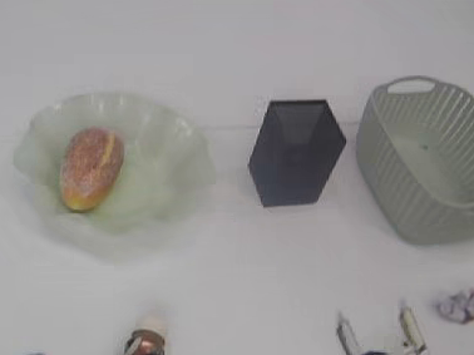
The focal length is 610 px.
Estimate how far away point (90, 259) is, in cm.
65.9
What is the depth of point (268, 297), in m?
0.664
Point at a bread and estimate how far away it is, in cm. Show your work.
Location: (94, 156)
Edge pixels: (76, 210), (103, 129)
Apparent size = sqrt((103 - 76)**2 + (210 - 129)**2) = 85 px
True size ~ 9.8 cm
Distance from the camera = focal length * true size / apparent size = 610 * 9.8 / 85 = 70.3 cm
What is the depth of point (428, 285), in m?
0.707
